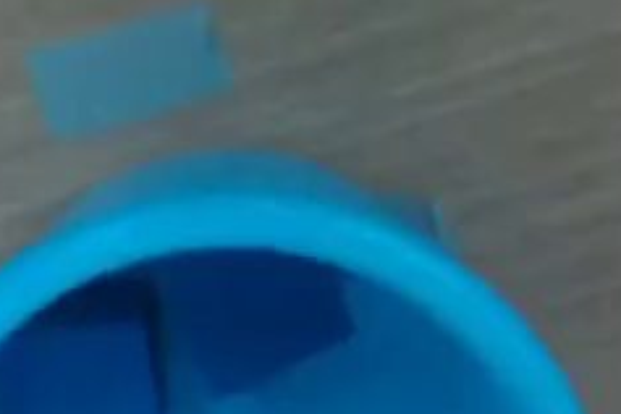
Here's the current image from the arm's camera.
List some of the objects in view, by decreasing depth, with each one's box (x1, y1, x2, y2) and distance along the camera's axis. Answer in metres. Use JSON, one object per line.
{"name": "blue tape piece", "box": [29, 3, 233, 139], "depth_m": 0.279}
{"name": "blue cube", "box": [157, 249, 354, 393], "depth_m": 0.273}

